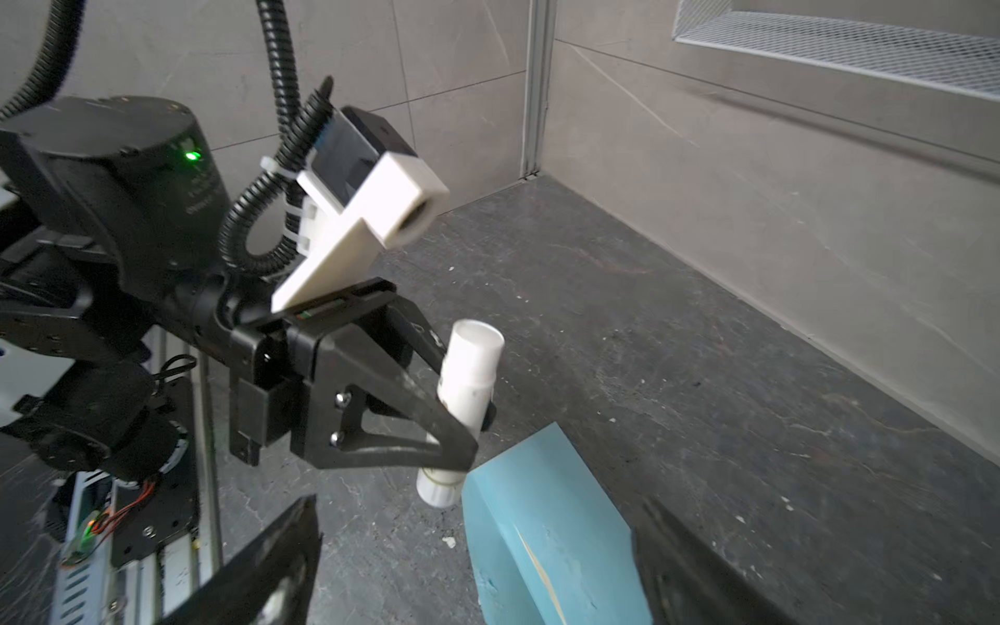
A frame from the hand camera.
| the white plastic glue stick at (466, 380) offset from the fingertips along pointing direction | 6 cm. |
